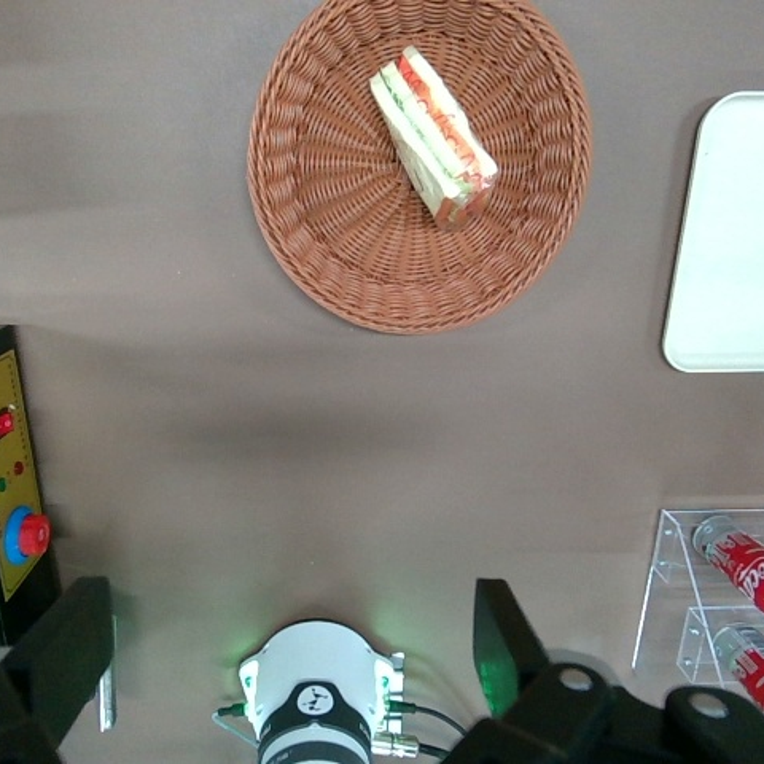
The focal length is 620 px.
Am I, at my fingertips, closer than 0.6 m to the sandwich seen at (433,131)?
yes

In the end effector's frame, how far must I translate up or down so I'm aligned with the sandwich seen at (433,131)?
0.199 m up

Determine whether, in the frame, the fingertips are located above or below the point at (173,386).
below

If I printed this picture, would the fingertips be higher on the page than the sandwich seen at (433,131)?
no

